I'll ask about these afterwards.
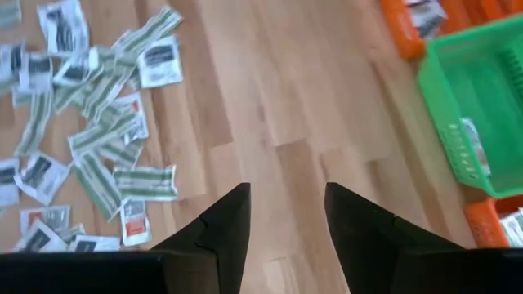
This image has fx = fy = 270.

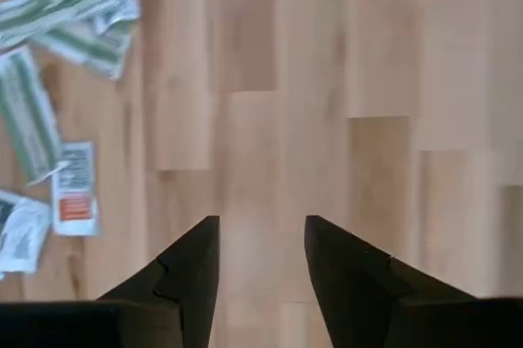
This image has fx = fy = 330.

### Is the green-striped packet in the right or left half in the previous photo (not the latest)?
left

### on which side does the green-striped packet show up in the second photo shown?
left

